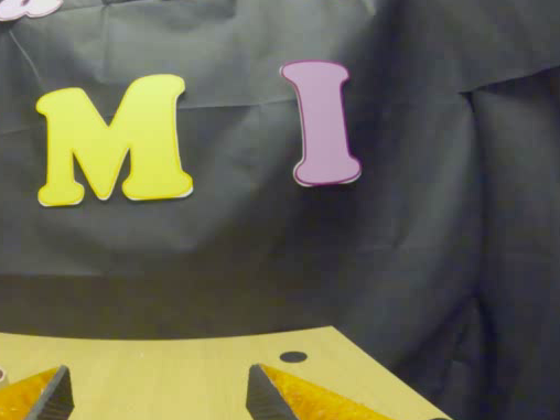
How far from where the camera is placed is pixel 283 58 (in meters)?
0.742

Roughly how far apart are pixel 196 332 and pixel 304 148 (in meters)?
0.492

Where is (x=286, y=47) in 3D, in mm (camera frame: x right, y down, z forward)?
(41, -422, 751)

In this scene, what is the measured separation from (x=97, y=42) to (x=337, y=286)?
0.860 metres

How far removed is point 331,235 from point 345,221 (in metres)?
0.045

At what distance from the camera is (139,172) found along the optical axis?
68.0 cm

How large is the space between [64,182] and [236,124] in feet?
1.303

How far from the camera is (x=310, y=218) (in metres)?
0.724

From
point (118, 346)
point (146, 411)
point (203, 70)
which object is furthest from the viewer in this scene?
point (203, 70)

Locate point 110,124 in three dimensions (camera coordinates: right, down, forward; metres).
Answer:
(-0.354, -0.218, 0.680)

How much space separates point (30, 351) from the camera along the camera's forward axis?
0.533 meters

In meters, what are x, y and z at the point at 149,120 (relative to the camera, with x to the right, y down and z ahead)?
(-0.268, -0.220, 0.695)

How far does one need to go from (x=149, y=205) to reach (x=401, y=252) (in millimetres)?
555

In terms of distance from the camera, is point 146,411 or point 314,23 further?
point 314,23

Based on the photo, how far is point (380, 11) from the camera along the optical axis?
0.752 m

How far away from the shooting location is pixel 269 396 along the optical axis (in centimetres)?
12.4

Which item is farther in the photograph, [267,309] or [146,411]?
[267,309]

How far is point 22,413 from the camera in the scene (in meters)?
0.074

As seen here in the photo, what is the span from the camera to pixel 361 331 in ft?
2.472

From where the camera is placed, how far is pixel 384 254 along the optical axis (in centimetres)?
74.9

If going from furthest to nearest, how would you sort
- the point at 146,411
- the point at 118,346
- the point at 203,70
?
1. the point at 203,70
2. the point at 118,346
3. the point at 146,411

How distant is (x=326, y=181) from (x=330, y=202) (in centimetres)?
4.9
